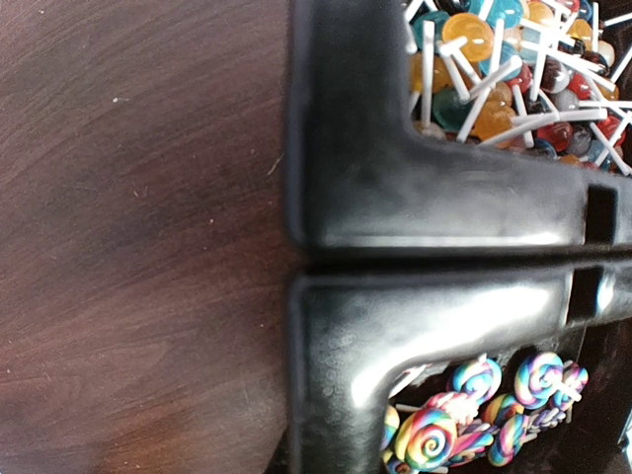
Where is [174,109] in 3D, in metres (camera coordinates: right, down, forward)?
(-0.079, -0.072, 0.152)

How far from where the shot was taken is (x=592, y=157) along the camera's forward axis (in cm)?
10.5

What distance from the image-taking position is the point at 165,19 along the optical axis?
145 mm

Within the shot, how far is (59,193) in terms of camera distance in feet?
0.48

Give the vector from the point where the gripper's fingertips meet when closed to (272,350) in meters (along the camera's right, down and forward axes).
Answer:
(-0.029, 0.002, 0.078)

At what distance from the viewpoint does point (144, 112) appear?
15.0 centimetres

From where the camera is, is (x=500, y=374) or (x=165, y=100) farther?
(x=165, y=100)

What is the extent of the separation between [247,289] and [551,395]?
16.0cm

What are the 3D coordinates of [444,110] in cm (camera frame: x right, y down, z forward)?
(4.0, -4.5, 9.8)

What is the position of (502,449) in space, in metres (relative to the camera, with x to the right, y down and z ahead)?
(0.076, 0.087, 0.110)

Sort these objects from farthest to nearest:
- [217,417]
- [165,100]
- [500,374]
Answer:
[217,417], [165,100], [500,374]

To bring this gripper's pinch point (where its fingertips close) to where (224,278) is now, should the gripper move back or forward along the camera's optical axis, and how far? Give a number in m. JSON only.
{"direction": "forward", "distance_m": 0.071}

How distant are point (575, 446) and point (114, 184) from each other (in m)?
0.28

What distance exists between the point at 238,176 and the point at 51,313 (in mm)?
145

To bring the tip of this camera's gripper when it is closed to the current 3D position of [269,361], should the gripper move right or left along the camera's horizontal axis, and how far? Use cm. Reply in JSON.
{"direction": "left", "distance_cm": 3.1}

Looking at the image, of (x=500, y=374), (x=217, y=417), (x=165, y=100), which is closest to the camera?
(x=500, y=374)

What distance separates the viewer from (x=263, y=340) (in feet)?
0.56

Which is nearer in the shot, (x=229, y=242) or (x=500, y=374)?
(x=500, y=374)

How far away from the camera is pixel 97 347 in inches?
6.24

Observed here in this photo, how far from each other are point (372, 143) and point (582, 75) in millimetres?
140

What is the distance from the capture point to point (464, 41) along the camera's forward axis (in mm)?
92

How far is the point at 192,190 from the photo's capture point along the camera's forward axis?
158mm

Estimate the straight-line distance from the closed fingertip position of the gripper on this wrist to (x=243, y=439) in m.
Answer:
0.12

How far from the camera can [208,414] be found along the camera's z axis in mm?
170

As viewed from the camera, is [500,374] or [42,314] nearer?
[500,374]

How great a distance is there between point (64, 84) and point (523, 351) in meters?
0.28

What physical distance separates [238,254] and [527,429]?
16.9cm
